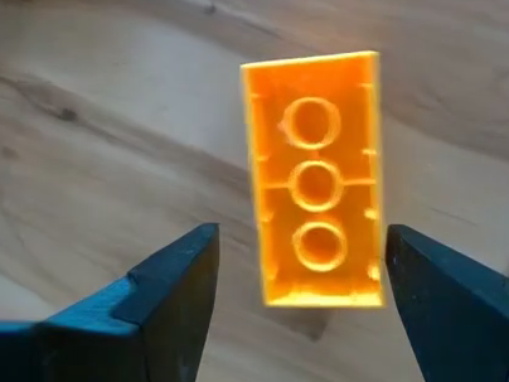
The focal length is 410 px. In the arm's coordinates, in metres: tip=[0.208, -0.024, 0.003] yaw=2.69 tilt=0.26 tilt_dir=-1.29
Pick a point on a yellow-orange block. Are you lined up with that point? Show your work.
Yellow-orange block: at (315, 182)
Spot straight below the gripper: (310, 244)
Gap right in the picture ≈ 0.002 m
Gap up in the picture ≈ 0.019 m
Picture right, in the arm's axes = (cos(yaw), sin(yaw)) = (cos(2.69), sin(2.69)) = (-0.900, 0.436)
Picture up, in the arm's axes = (-sin(yaw), cos(yaw)) = (-0.436, -0.900)
Move = gap right × picture right + gap up × picture up = 0.002 × (-0.900, 0.436) + 0.019 × (-0.436, -0.900) = (-0.010, -0.016) m
Target = tip + move = (0.208, -0.024) + (-0.010, -0.016) = (0.198, -0.040) m
Length of the move = √((-0.010)² + (-0.016)²) = 0.019 m
Lined up (within 0.02 m)? 0.019 < 0.02, so yes
